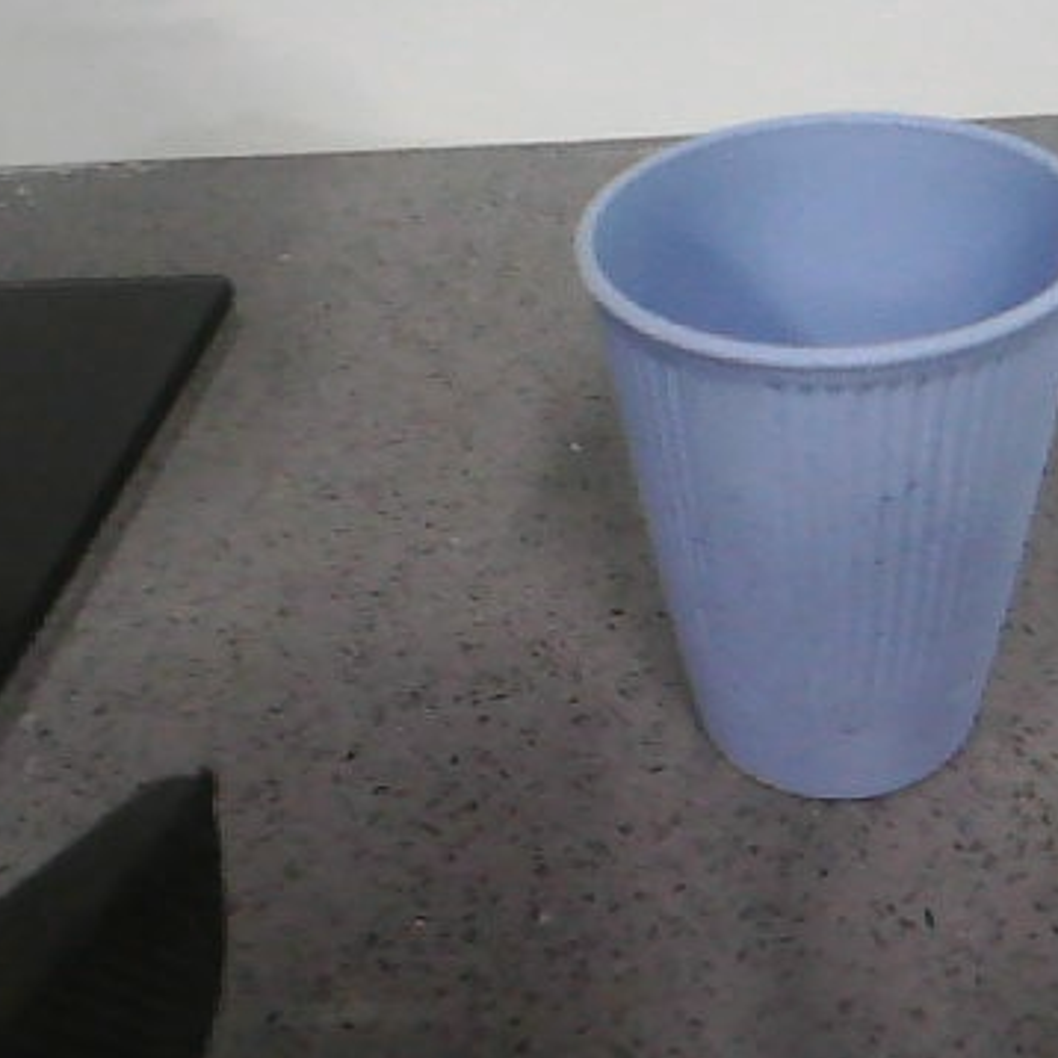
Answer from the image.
The physical width of the pale-blue cylindrical plastic container at (834, 294) comes out to 0.068 m.
From one end to the other, the pale-blue cylindrical plastic container at (834, 294) is roughly 0.116 m.
